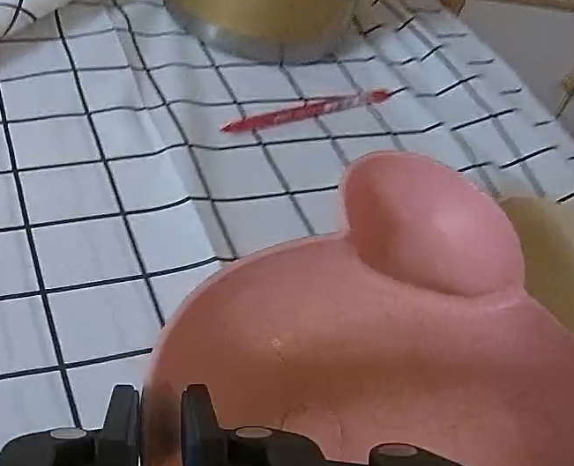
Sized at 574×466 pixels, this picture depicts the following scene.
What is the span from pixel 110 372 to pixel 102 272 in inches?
2.05

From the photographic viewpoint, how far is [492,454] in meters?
0.207

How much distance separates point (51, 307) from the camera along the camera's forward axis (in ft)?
0.893

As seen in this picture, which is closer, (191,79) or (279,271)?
(279,271)

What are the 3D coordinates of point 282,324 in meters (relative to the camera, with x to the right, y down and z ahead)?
(-0.001, 0.028, 0.202)

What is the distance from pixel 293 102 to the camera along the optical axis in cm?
42.4

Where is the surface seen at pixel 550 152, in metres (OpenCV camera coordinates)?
(0.198, -0.059, 0.463)

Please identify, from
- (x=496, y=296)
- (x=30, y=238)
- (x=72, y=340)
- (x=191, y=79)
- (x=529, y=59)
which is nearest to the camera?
(x=496, y=296)

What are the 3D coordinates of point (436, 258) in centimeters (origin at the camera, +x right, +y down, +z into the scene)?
(5.4, 0.9, 23.5)

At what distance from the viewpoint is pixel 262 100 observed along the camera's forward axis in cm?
41.5

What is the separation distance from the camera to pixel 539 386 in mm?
211

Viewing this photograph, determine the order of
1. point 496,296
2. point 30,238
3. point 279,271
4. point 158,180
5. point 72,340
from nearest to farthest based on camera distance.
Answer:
point 279,271 → point 496,296 → point 72,340 → point 30,238 → point 158,180

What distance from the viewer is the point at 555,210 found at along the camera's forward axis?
0.335 m

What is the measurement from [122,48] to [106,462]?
1.172ft

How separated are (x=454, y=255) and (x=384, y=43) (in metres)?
0.317

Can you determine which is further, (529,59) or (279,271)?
(529,59)

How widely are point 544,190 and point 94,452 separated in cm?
40.7

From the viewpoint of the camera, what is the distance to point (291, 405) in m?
0.198

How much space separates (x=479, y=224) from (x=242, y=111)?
204 millimetres

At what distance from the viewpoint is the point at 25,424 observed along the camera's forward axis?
0.767 feet

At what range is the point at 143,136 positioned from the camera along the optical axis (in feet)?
1.184

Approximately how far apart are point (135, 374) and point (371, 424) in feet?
0.355

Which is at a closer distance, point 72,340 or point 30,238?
point 72,340
